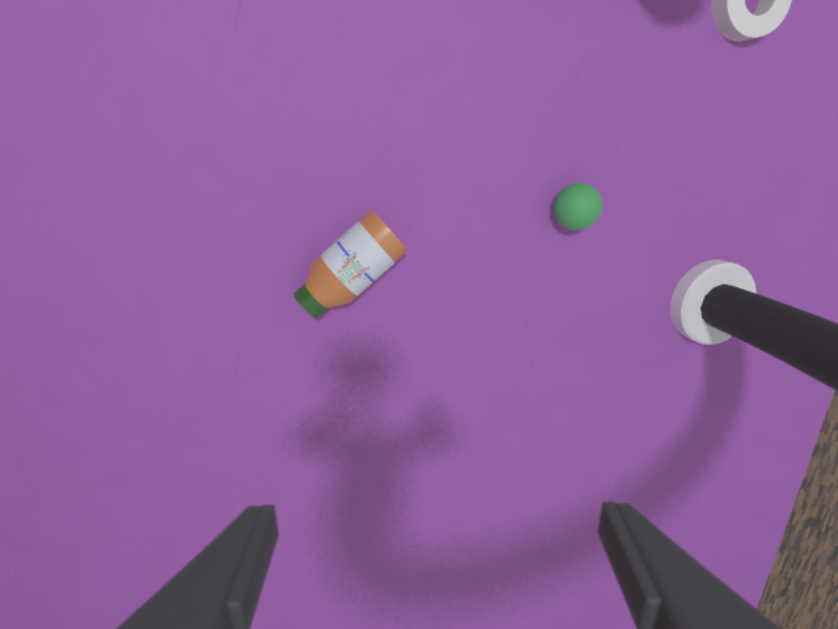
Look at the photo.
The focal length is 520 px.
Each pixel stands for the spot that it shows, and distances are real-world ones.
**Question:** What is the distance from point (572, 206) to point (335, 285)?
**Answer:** about 22.0 cm

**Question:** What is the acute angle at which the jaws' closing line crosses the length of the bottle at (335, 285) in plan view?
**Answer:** about 40 degrees

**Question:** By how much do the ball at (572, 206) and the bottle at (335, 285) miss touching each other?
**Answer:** about 14.3 cm

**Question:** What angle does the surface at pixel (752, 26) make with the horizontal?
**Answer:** about 0 degrees

